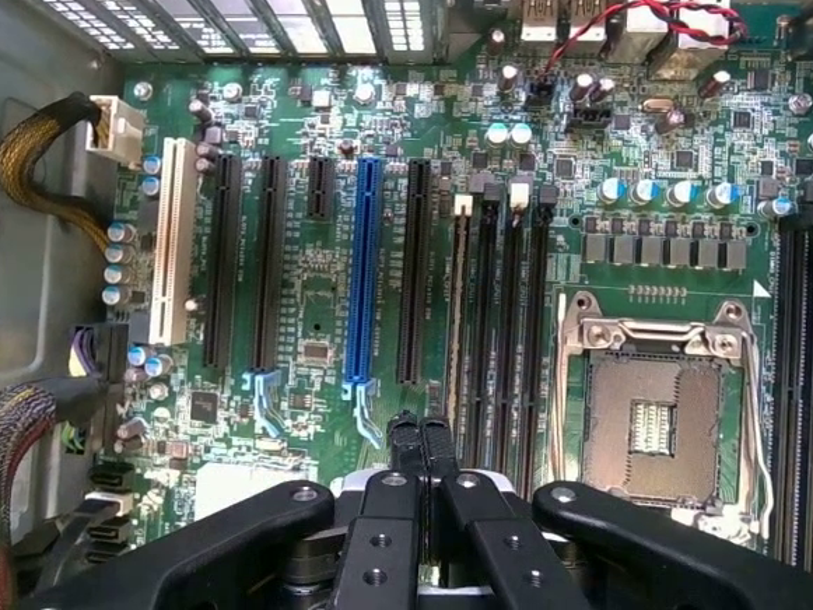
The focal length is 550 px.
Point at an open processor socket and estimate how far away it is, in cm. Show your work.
Pixel: (655, 414)
Opposite edges: (549, 410), (760, 422)
Span in pixels = sqrt((760 - 549)^2 + (422 - 410)^2) = 211 px
Real span: about 7.7 cm
Distance = focal length * real span / span in pixels = 550 * 7.7 / 211 = 20.1 cm
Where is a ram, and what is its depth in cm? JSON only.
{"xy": [459, 304], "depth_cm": 22.3}
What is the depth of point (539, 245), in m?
0.218
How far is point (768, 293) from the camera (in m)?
0.210
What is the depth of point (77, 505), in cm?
24.0
